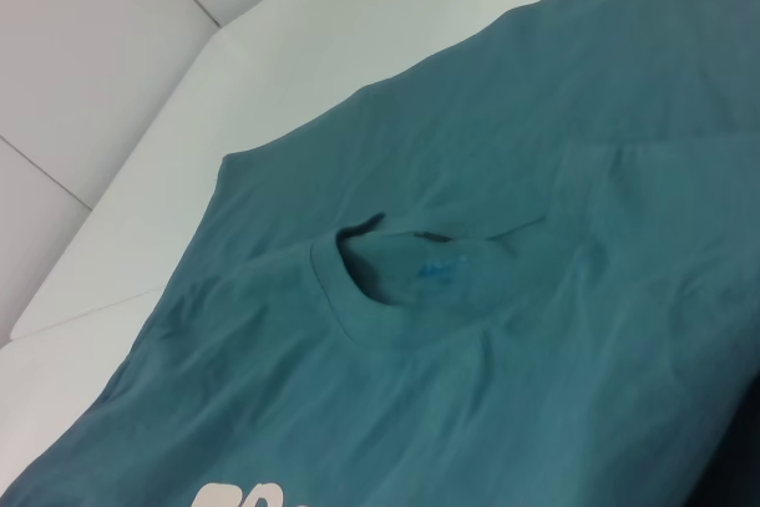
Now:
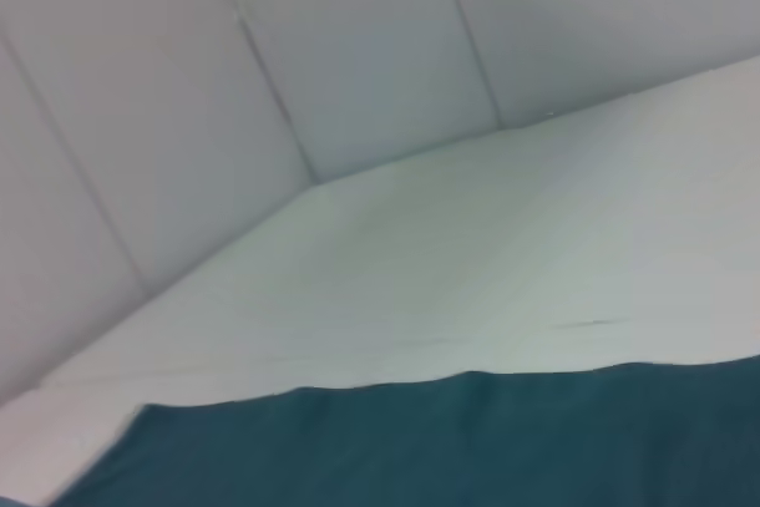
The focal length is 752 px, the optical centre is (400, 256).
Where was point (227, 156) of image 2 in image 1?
[110, 29]
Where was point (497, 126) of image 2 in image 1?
out of view
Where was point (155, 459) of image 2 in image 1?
[130, 413]
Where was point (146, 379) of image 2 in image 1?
[103, 314]
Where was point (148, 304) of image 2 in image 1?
[86, 220]
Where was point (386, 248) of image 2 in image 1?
[310, 98]
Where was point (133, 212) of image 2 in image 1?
[31, 126]
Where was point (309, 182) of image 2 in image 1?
[212, 30]
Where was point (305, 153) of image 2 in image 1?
out of view
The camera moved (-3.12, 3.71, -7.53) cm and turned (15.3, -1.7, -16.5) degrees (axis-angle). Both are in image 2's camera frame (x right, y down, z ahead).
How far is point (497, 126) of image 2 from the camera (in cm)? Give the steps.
Same point in image 1: out of view, so can't triangulate
Estimated depth ≈ 111.6 cm
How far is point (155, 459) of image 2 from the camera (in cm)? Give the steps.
Same point in image 1: (130, 413)
Lens distortion: small
Without the rotation = (130, 413) rotated by (-15.3, 1.7, 16.5) degrees = (68, 544)
Parallax in x = 68 − 155 = -87 px
Pixels from centre = 68 − 400 = -332 px
Depth = (focal length × move right − pixels from centre × move ahead) ÷ parallax = (752 × (-3.12) − (-332) × (-7.53)) ÷ (-87) = (-2346.24 − 2499.96) ÷ (-87) = -4846.2 ÷ (-87) = 55.7 cm
